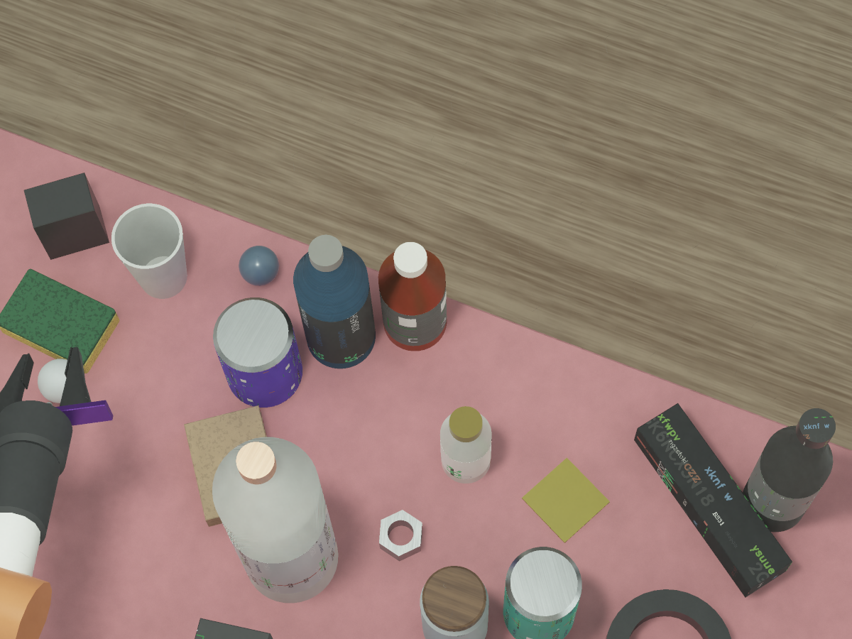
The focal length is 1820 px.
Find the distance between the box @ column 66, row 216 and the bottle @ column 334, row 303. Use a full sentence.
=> The box @ column 66, row 216 and the bottle @ column 334, row 303 sit about 0.30 m from each other.
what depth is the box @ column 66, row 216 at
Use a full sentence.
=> The z-distance from the camera to the box @ column 66, row 216 is 1.75 m.
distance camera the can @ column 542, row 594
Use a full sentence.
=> From the lens, the can @ column 542, row 594 is about 1.57 m away.
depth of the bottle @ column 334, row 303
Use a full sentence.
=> The distance from the camera to the bottle @ column 334, row 303 comes out to 1.63 m.
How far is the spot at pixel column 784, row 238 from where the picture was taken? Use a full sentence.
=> In this image, the depth of the spot at pixel column 784, row 238 is roughly 2.73 m.
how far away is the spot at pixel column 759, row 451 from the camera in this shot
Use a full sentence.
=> Along the camera's viewing axis, the spot at pixel column 759, row 451 is 1.73 m out.
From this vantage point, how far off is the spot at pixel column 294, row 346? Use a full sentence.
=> The distance from the camera to the spot at pixel column 294, row 346 is 1.69 m.
